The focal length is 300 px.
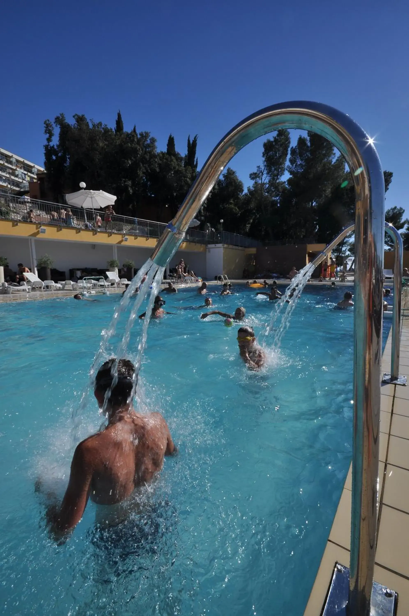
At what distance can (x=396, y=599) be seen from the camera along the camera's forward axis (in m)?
1.31

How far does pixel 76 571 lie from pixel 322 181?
128 feet

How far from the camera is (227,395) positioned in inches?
191

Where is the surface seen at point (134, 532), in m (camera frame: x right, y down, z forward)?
(-0.50, 1.61, 2.15)

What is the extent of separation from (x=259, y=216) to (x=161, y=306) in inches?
1240

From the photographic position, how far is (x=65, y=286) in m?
16.6

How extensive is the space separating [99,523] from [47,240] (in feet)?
71.4

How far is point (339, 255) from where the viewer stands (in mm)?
39188

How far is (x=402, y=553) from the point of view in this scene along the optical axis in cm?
160

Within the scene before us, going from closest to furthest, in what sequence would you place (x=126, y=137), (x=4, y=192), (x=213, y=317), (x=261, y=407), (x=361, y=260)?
1. (x=361, y=260)
2. (x=261, y=407)
3. (x=213, y=317)
4. (x=4, y=192)
5. (x=126, y=137)

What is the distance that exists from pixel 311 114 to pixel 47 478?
3380mm

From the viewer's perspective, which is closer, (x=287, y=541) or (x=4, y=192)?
(x=287, y=541)

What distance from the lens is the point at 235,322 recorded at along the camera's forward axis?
9672 millimetres

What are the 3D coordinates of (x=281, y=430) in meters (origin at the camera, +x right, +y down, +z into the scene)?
(0.98, 1.56, 3.80)

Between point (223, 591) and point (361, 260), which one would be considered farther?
point (223, 591)

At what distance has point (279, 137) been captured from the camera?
3700 centimetres

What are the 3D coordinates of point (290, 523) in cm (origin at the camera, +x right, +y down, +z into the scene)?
(70, 174, 242)

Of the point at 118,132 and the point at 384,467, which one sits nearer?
the point at 384,467

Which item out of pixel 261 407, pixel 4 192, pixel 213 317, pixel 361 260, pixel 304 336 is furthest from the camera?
pixel 4 192

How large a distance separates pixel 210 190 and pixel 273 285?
1599 cm

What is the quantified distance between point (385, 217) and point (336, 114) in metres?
0.32

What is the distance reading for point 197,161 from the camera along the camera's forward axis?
136ft

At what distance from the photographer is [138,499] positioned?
2223 millimetres
